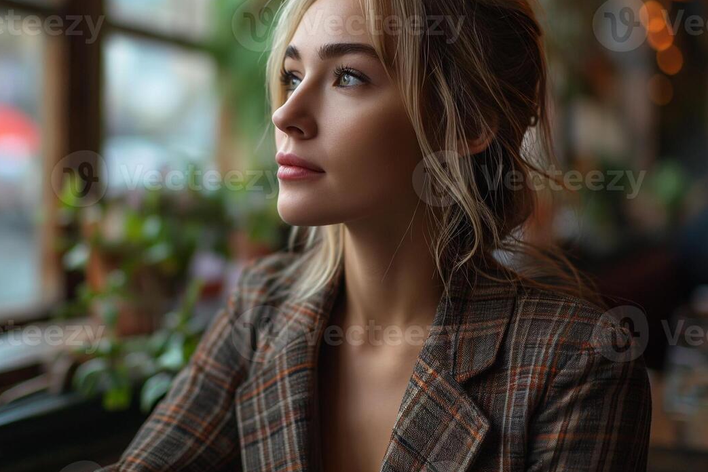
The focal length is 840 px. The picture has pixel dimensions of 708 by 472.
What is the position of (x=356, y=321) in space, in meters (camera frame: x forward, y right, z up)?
(1.52, 0.00, -0.15)

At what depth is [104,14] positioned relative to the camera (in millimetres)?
2401

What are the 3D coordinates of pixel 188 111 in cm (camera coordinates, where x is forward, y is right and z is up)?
(291, -58, 44)

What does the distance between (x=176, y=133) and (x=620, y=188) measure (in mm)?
4527

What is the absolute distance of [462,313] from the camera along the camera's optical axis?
55.0 inches

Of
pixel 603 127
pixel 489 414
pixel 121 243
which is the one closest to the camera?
pixel 489 414

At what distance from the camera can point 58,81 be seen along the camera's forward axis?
232 cm

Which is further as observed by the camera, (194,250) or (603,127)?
(603,127)

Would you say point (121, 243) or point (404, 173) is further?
point (121, 243)

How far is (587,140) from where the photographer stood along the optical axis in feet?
22.8

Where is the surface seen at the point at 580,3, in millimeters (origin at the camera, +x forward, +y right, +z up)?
(5540, 1490, 1536)

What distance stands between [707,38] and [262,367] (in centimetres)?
830

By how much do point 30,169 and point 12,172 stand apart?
0.05m

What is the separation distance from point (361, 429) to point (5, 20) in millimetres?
1476

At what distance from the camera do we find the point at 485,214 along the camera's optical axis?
1.44m

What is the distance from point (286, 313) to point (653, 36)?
483cm

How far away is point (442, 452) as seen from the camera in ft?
4.26

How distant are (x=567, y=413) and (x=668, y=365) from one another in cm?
197

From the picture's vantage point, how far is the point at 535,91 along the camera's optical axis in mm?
1459

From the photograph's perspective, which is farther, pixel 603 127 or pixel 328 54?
pixel 603 127

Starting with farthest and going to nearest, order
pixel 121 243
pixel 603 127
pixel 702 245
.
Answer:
pixel 603 127 → pixel 702 245 → pixel 121 243

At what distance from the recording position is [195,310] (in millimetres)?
2378

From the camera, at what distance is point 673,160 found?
361 inches
